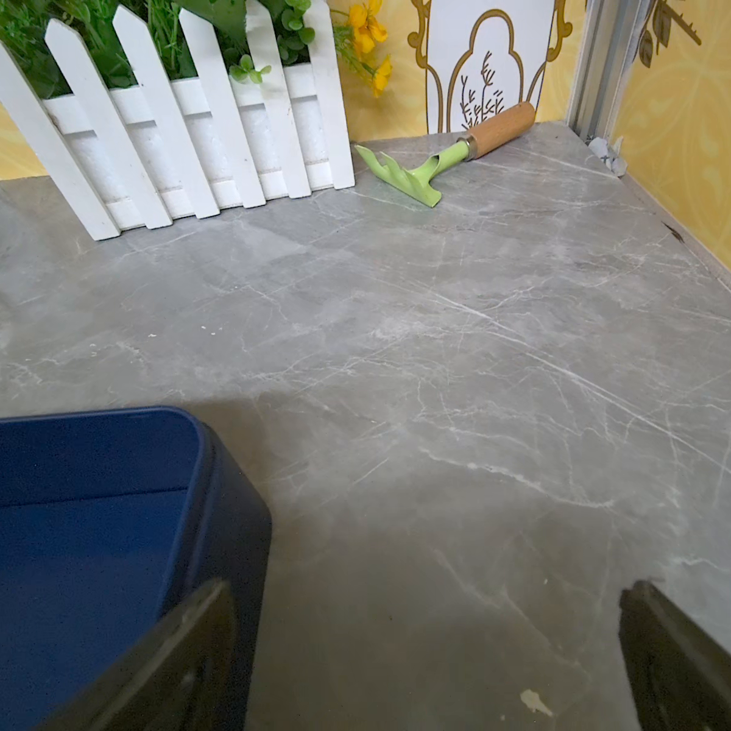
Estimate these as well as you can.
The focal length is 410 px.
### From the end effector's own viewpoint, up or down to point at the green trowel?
Up.

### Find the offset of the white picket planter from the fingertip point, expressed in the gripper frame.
Left 18.2 centimeters, up 8.6 centimeters, forward 25.9 centimeters.

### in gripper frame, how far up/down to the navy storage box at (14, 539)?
Down 4.6 centimeters.

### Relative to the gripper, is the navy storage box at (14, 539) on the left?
Yep.

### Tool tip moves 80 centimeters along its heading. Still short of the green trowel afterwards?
Nope.

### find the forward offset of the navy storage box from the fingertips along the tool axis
~5.7 centimeters.

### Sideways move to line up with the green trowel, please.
Right 9.3 centimeters.

